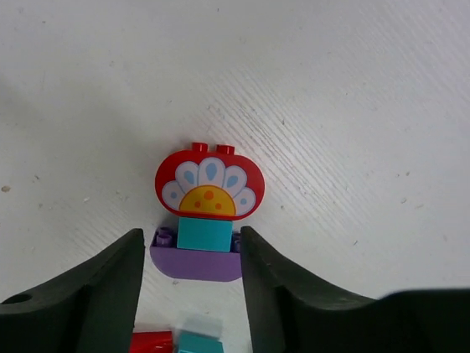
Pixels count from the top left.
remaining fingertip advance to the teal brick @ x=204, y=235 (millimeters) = 25
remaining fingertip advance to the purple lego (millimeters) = 18
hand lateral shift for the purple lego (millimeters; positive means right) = -11
